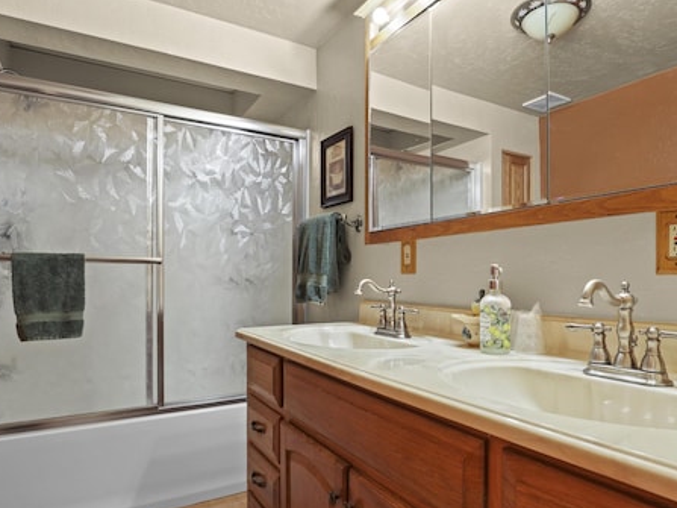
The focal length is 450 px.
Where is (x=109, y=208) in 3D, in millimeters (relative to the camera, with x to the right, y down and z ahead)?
(-1030, -200, 2109)

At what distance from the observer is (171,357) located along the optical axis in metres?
2.19

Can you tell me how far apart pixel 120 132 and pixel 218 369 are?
121 cm

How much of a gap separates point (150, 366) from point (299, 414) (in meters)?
1.24

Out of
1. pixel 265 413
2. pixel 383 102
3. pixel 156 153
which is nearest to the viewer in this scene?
pixel 265 413

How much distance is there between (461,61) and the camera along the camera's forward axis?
1.46 meters

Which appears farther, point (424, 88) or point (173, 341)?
point (173, 341)

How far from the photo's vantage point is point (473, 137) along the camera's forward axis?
1.39m

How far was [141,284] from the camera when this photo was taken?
2.15 meters

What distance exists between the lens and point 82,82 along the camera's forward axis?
289cm

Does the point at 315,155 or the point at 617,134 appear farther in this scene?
the point at 315,155

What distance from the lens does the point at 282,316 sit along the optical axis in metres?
2.48

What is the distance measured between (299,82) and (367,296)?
122 centimetres

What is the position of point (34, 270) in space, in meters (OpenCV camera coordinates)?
(-1.23, 0.07, 1.89)

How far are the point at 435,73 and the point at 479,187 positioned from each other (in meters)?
0.50

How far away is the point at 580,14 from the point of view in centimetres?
109

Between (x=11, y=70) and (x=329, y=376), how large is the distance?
2.77 meters

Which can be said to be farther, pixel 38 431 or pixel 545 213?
pixel 38 431

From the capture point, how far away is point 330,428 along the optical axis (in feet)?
3.31

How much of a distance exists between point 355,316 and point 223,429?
0.88 meters

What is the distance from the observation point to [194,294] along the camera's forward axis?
226 centimetres

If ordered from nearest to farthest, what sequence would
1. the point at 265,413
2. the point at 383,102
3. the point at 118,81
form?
1. the point at 265,413
2. the point at 383,102
3. the point at 118,81

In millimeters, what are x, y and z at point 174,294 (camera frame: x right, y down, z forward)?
(-788, 204, 2214)
